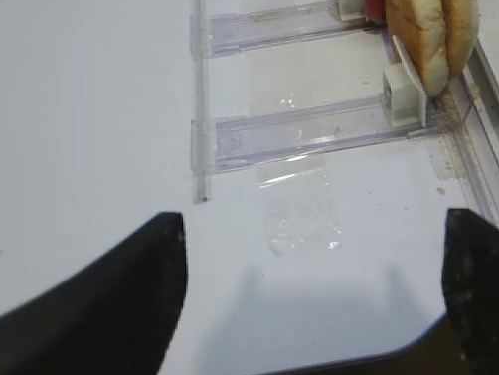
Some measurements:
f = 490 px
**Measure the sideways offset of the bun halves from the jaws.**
6.5 centimetres to the right, more or less.

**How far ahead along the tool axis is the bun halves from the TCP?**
16.9 centimetres ahead.

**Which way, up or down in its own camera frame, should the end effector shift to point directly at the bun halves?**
Up in the wrist-cam view.

